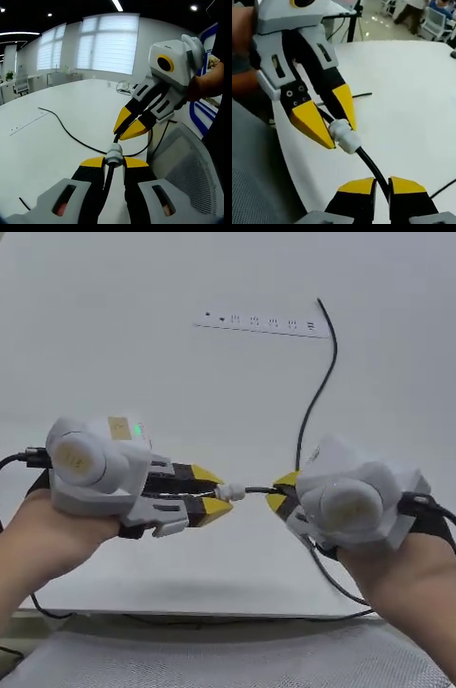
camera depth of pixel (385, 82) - 0.46 meters
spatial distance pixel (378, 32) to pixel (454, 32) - 1.69 meters
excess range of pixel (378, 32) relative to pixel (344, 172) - 2.39 meters
